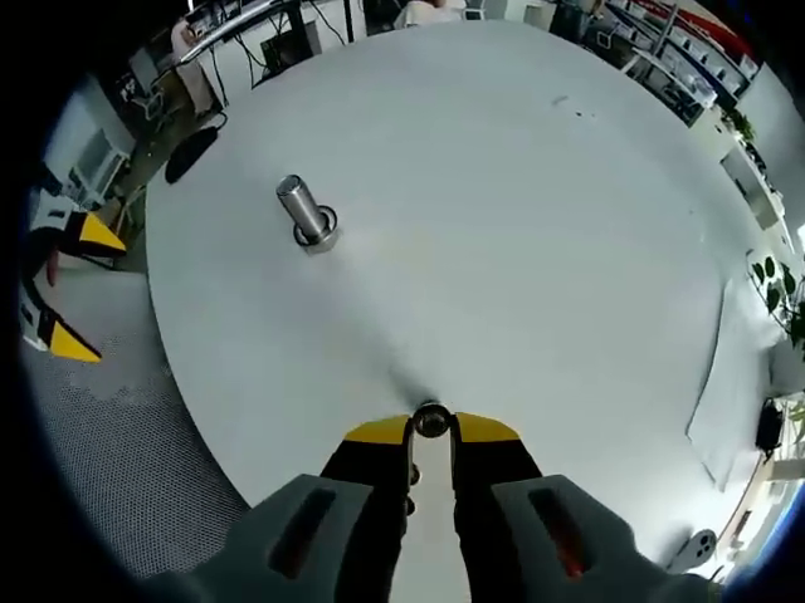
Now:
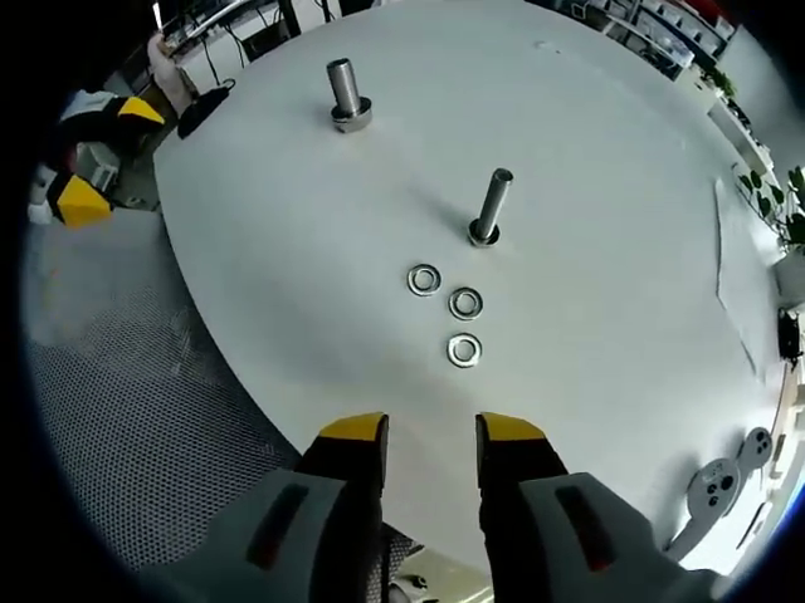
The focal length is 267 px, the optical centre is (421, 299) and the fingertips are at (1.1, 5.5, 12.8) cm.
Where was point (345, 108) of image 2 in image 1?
[307, 232]
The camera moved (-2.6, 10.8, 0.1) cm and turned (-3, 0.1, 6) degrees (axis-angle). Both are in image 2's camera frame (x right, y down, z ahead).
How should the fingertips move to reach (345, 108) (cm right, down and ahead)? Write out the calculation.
Same point in image 1: (307, 232)
Lens distortion: too large to triangulate
Depth by eye: about 17.0 cm
Right of the camera: about -6.2 cm
Down from the camera: about -15.7 cm
Offset = (right, down, depth) - fingertips = (-6.2, -15.7, 17.0) - (1.1, 5.5, 12.8) = (-7.3, -21.2, 4.2) cm
Would the fingertips close on that exact spot? no
